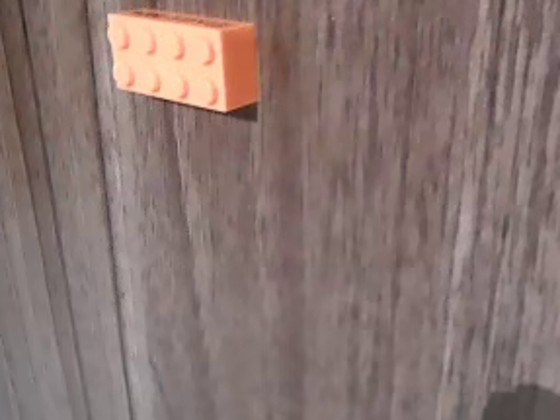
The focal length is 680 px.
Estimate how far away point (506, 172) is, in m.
0.120
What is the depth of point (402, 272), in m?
0.141
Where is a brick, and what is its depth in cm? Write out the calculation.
Location: (182, 63)
Endpoints: (177, 103), (188, 15)
Size in the image = sqrt((188 - 177)^2 + (103 - 15)^2) = 89 px
Real size: about 1.8 cm
Depth = focal length * real size / size in the image = 680 * 1.8 / 89 = 13.8 cm
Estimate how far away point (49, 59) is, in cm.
19.1
